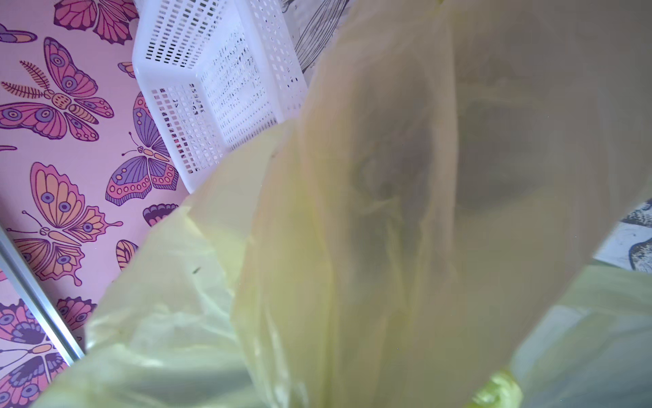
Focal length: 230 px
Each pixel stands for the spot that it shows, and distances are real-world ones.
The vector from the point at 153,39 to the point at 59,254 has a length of 20.3 inches.
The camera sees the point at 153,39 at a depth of 15.0 inches.
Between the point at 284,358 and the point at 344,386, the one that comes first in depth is the point at 344,386.
